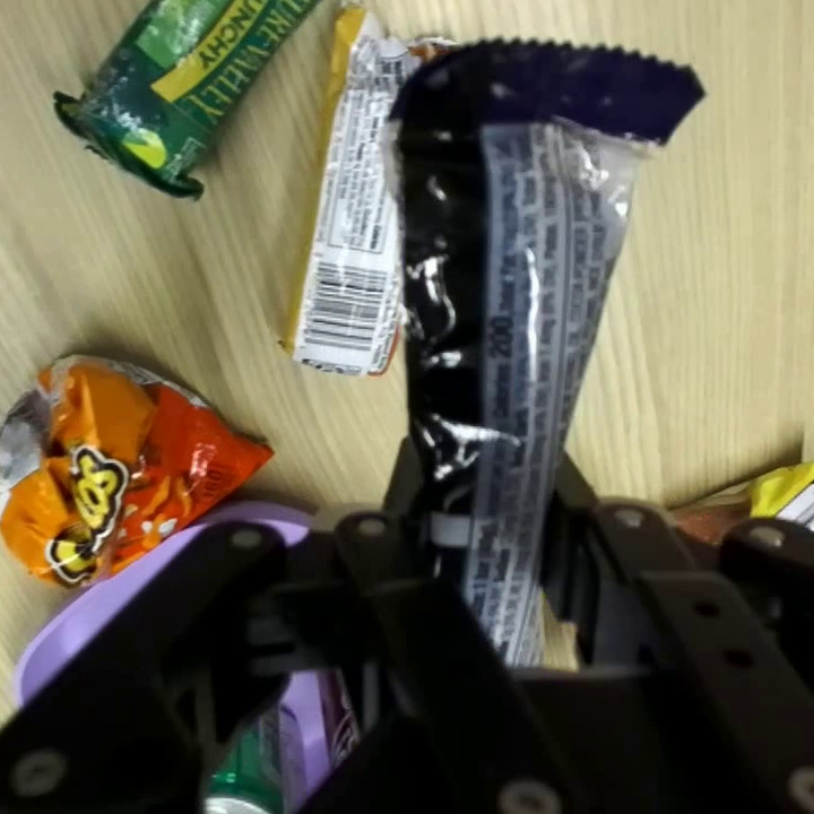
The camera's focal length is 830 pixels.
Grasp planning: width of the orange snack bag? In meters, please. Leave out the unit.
0.087
